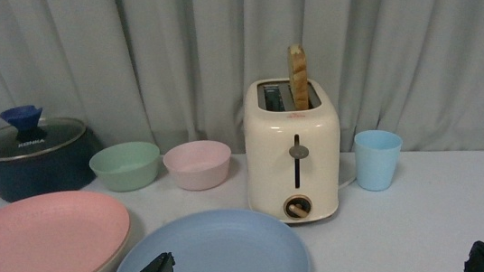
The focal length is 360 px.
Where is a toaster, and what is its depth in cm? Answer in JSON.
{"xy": [293, 145], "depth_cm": 45.3}
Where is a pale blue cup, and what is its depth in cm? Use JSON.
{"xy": [387, 145], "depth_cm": 60.4}
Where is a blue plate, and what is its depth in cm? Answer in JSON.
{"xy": [243, 264], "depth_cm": 45.7}
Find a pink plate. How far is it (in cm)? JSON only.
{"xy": [54, 242], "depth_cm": 49.7}
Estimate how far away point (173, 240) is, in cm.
49.0
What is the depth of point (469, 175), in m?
0.638
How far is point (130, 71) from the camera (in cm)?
62.5
